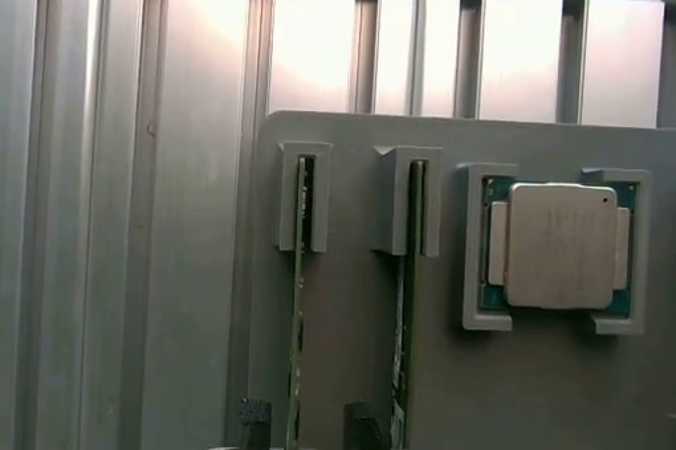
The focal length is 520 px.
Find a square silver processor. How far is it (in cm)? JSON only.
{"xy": [562, 224], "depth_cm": 17.7}
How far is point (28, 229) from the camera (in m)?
0.196
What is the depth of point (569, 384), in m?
0.192
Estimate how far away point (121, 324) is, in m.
0.197
